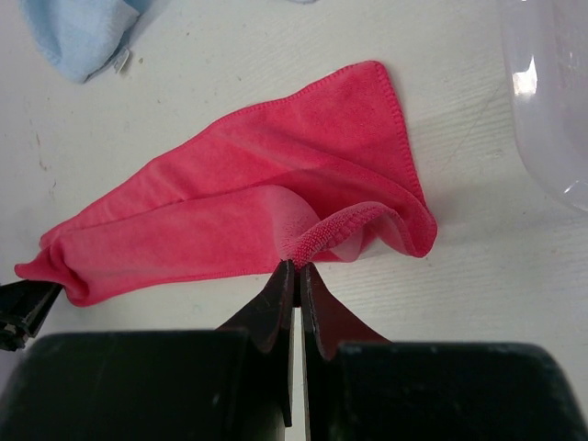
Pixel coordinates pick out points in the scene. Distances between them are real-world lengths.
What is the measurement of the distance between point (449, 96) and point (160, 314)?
1.245ft

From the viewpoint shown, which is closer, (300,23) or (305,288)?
(305,288)

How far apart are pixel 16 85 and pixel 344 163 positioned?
1.707 feet

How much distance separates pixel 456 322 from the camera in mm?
249

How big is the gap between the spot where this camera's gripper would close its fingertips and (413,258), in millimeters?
134

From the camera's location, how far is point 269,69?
28.8 cm

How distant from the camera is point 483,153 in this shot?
0.724ft

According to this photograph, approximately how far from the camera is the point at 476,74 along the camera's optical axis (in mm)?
214

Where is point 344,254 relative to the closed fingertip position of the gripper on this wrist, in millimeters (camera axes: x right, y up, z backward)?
(33, -3, -117)

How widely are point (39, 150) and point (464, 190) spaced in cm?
55.6

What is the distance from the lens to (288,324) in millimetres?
88

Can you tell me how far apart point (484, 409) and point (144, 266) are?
0.424m

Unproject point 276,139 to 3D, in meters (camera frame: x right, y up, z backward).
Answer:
(-0.020, 0.070, -0.292)

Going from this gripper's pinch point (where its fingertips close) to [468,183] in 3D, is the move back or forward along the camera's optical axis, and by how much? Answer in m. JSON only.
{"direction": "forward", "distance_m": 0.079}

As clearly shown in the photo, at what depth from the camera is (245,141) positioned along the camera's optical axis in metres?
0.305

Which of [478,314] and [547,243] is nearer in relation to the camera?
[547,243]

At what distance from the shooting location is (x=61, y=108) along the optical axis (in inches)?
18.00

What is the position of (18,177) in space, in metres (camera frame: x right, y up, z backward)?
(-0.440, 0.076, -0.555)

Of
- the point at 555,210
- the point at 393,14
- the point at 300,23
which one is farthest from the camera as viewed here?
the point at 300,23

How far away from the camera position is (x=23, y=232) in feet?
1.919

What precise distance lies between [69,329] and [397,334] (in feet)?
1.740

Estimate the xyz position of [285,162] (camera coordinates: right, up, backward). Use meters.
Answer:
(-0.013, 0.051, -0.290)

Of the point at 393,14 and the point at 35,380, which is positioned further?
the point at 393,14

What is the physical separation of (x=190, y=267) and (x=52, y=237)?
11.04 inches

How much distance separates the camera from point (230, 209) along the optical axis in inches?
12.91

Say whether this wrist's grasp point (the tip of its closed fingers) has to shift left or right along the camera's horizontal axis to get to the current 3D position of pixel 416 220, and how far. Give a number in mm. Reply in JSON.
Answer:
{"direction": "right", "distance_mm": 78}

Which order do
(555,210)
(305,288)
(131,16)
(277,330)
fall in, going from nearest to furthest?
(277,330) < (305,288) < (555,210) < (131,16)
